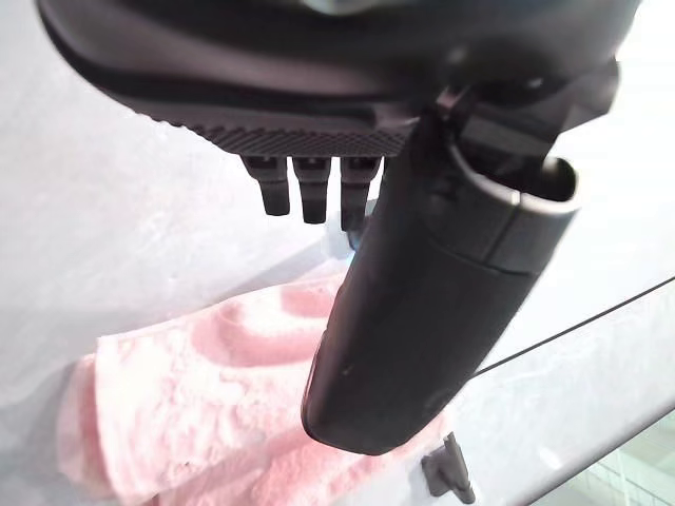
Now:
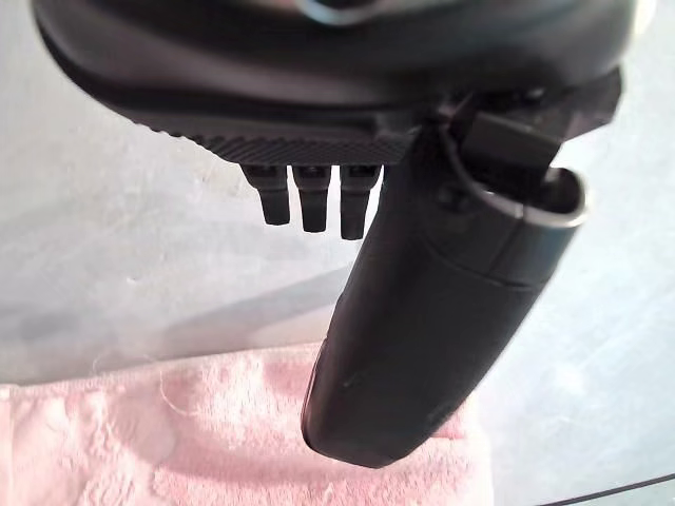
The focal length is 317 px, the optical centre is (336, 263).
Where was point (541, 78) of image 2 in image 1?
on the gripper
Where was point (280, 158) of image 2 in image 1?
on the gripper
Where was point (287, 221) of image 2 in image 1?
on the gripper
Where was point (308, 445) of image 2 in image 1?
on the gripper
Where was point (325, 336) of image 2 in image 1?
on the gripper
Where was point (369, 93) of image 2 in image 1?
on the gripper
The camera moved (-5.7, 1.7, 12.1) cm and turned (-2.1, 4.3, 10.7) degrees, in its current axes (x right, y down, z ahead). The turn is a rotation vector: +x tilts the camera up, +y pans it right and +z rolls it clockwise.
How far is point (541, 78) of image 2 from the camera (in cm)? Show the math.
In image 1: it moves with the camera, so can't triangulate
Depth by eye ≈ 4.8 cm
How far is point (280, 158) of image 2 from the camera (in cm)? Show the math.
In image 1: it moves with the camera, so can't triangulate
Depth by eye ≈ 6.2 cm
